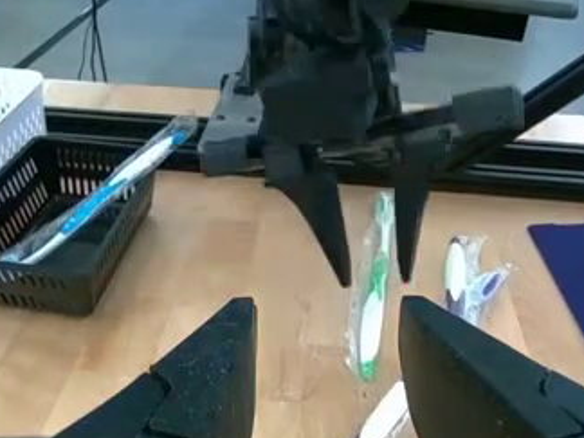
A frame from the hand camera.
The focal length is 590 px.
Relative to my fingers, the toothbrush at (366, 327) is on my right.
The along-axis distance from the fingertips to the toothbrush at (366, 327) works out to 24 centimetres.
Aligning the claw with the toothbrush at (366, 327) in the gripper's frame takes 5 centimetres to the right and 14 centimetres down.
